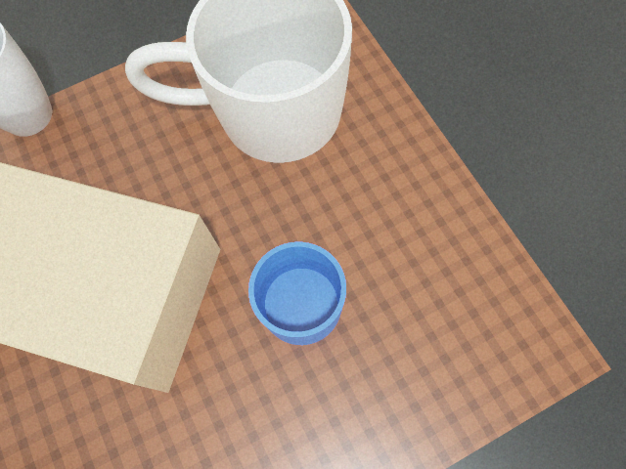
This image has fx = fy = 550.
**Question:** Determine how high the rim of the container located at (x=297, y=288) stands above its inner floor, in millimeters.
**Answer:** 33 mm

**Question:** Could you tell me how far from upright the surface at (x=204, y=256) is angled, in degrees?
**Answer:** 0°

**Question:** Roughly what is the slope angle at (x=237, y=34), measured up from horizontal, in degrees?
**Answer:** 86°

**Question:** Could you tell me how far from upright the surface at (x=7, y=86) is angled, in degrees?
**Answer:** 2°

